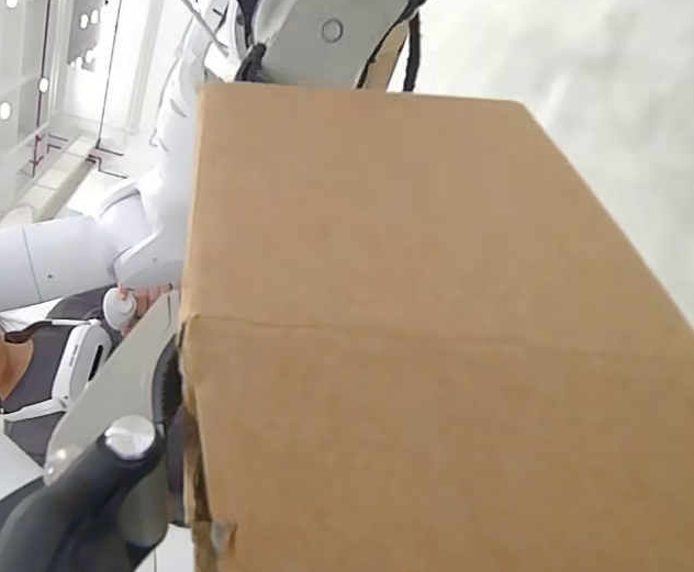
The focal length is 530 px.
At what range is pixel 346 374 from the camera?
0.08 metres

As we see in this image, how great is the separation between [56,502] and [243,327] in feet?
0.12

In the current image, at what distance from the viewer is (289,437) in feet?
0.22

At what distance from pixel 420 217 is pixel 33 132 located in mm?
7510

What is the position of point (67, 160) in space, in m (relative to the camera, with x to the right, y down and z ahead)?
(-3.524, -1.630, 6.064)

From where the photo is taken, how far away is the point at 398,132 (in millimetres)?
123

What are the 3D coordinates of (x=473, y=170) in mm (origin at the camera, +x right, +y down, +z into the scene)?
(26, -24, 117)

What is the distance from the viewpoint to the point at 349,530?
64 millimetres

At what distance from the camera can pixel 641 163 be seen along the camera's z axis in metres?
0.28

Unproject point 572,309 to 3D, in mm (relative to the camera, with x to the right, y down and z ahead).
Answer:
(37, 4, 97)

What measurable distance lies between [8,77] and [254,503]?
7316 mm

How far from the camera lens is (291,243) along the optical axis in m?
0.09

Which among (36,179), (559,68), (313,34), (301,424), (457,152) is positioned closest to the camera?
(301,424)

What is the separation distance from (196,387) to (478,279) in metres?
0.05

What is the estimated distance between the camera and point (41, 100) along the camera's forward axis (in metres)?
6.11

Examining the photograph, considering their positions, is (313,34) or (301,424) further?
(313,34)

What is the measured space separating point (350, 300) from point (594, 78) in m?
0.30

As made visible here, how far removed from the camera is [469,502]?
6.9cm

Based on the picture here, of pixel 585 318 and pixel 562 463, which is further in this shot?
pixel 585 318

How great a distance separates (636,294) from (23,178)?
7.20 m

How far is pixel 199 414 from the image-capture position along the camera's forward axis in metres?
0.07

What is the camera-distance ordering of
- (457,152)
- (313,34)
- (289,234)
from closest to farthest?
(289,234)
(457,152)
(313,34)

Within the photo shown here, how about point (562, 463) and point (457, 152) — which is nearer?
point (562, 463)
